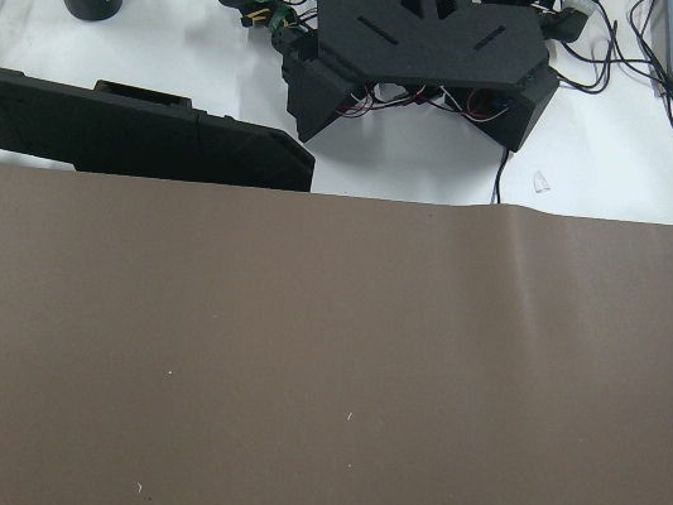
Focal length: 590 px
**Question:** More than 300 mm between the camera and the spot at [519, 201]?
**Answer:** Yep

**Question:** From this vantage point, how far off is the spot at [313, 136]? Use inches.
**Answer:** 27 in

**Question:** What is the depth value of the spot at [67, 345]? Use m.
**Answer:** 0.46 m

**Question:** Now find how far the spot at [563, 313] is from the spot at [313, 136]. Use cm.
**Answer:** 34 cm

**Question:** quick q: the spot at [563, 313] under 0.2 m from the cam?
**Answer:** Nope

